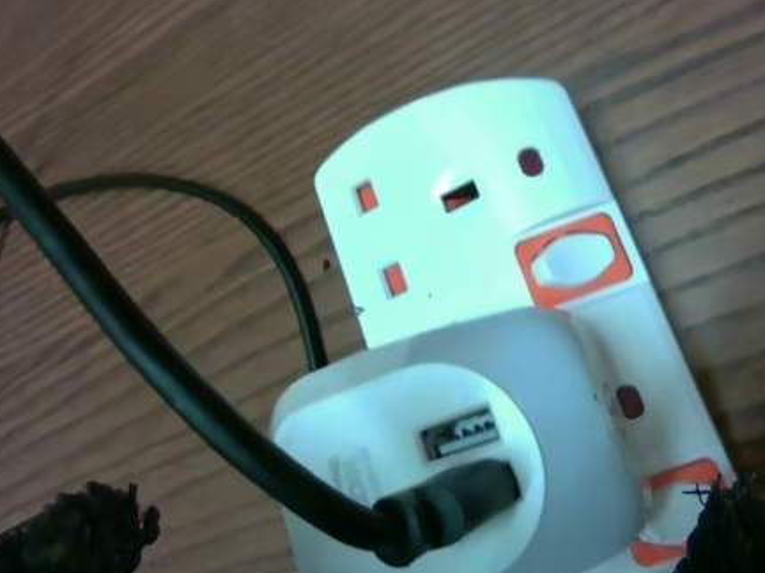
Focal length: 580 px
The axial distance from the jaws to the socket near column 463, row 186 is 5.8 centimetres.
The three-part move needed to put the fingertips on the white adapter near column 549, row 416 is 2.0 centimetres right, 1.9 centimetres up and 0.2 centimetres forward.
The gripper is lined up with the socket near column 463, row 186 once it moves 0.9 centimetres right and 4.2 centimetres up.
